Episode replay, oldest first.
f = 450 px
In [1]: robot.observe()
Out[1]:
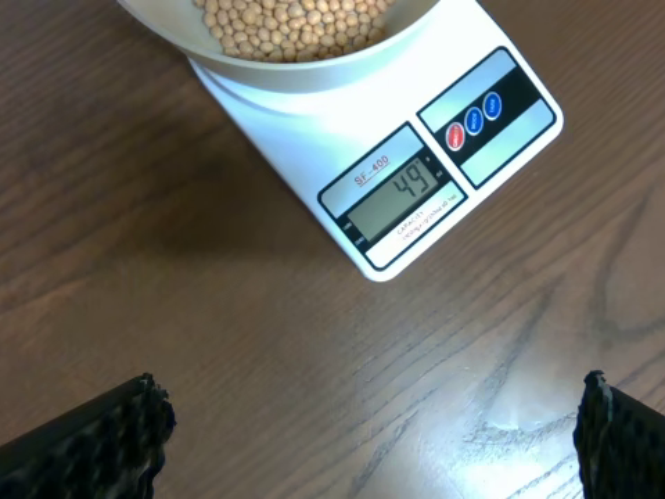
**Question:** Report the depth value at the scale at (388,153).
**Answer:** About 24.9 cm

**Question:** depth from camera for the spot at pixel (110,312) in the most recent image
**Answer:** About 26.6 cm

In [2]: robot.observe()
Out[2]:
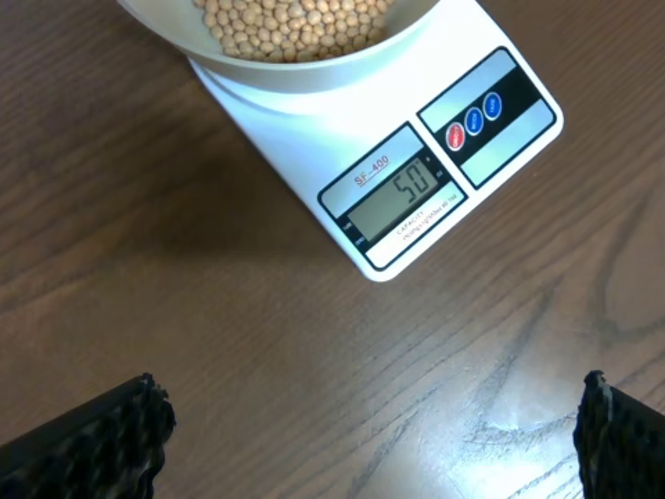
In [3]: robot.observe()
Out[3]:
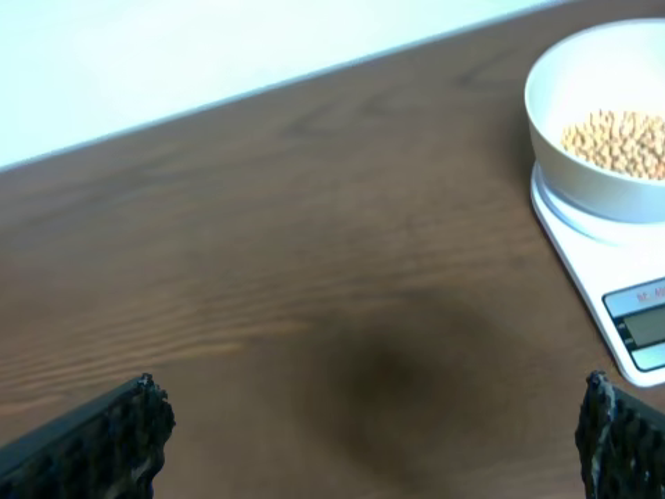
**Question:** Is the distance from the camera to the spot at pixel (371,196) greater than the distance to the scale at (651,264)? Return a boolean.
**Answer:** True

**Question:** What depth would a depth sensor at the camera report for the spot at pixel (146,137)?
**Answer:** About 57.6 cm

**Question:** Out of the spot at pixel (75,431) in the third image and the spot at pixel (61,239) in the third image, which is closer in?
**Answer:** The spot at pixel (75,431) in the third image

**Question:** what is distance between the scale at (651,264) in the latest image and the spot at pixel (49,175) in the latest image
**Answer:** About 64.3 cm

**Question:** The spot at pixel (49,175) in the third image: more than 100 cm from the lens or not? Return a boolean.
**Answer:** False

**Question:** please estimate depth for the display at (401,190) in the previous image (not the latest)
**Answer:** About 25.0 cm

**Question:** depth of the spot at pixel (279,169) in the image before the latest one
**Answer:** About 25.0 cm

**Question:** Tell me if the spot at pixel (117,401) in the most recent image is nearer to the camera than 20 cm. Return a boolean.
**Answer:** True

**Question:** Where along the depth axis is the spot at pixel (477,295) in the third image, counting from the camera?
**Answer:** About 33.5 cm

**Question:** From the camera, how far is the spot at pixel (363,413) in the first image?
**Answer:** About 25.6 cm

